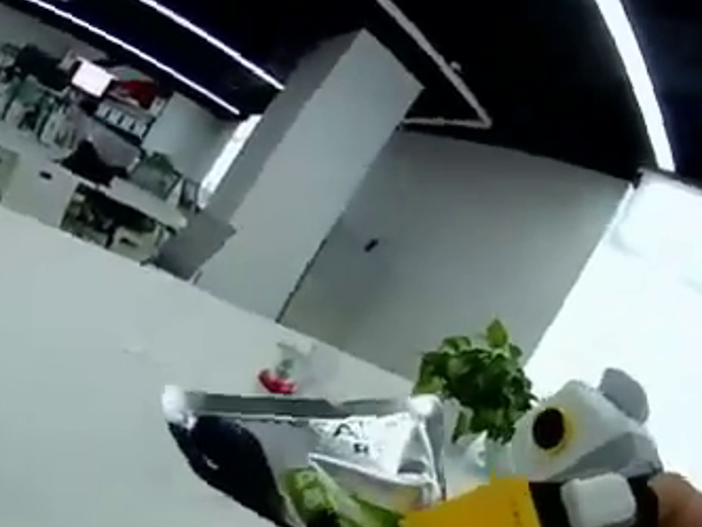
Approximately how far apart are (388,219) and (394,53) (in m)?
1.440

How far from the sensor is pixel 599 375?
87.34 inches

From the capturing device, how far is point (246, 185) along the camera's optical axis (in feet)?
9.871

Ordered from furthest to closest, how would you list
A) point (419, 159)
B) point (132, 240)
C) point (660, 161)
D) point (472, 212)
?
1. point (419, 159)
2. point (472, 212)
3. point (132, 240)
4. point (660, 161)

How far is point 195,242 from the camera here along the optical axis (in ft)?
7.422

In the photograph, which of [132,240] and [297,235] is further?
[297,235]

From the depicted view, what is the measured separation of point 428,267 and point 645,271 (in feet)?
5.291

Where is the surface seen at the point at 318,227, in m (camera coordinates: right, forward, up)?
(-0.242, 3.305, 0.270)

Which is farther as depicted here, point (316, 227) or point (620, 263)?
point (316, 227)

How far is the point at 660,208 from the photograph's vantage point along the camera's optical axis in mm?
2398

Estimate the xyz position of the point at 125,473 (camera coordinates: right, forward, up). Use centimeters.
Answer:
(-22.6, 36.0, -19.0)

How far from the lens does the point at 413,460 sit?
0.127 meters

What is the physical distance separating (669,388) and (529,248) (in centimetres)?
134.2

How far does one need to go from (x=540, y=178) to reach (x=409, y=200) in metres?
1.168

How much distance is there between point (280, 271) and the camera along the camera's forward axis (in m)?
3.247

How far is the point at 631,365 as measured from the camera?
2118mm

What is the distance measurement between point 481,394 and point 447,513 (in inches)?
40.44

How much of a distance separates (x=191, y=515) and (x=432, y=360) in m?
0.962

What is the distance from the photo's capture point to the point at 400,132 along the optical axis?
443.8 cm

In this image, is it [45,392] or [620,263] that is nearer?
[45,392]

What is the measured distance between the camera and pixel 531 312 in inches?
105.49

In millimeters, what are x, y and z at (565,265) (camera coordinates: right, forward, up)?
(1386, 2677, 34)

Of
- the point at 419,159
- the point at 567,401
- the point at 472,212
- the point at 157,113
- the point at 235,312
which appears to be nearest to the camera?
the point at 567,401
